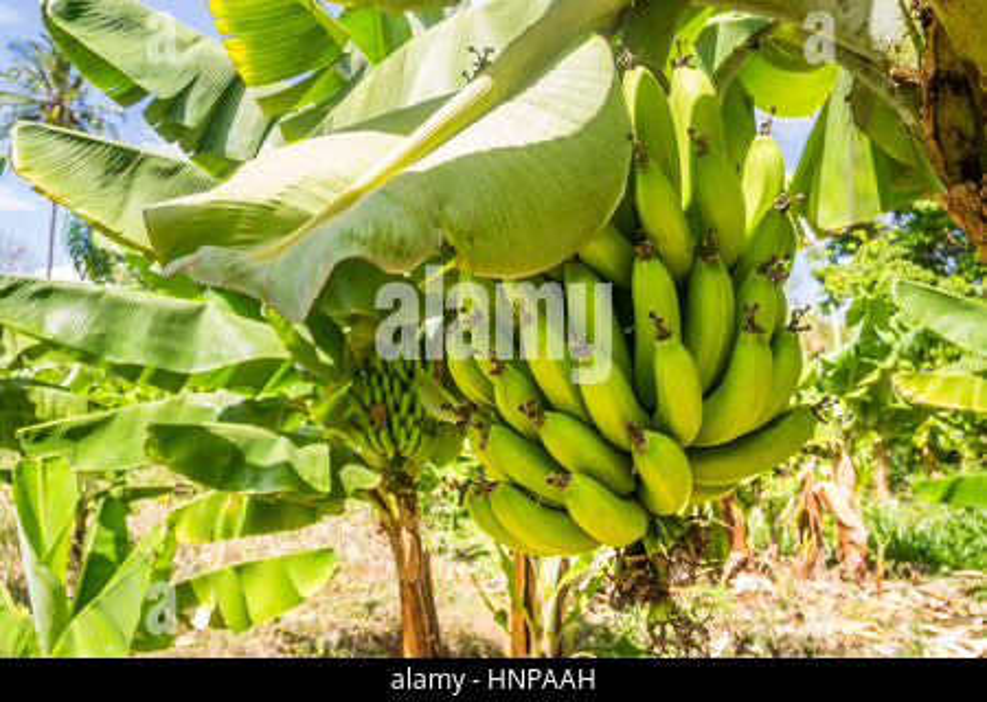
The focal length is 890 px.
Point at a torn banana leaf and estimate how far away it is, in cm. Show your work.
Location: (417, 196)
Opposite edges: (163, 257), (628, 143)
Apparent size = sqrt((628 - 163)^2 + (257 - 143)^2) = 479 px
Physical size: about 40.4 cm
Depth = focal length * physical size / apparent size = 890 * 40.4 / 479 = 75.1 cm
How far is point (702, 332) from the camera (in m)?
0.93
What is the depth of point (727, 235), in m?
0.95
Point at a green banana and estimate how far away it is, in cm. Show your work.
Location: (645, 312)
Opposite edges: (645, 406), (652, 244)
Apparent size = sqrt((652 - 645)^2 + (406 - 244)^2) = 162 px
Physical size: about 16.2 cm
Depth = focal length * physical size / apparent size = 890 * 16.2 / 162 = 89.0 cm
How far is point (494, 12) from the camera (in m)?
1.15
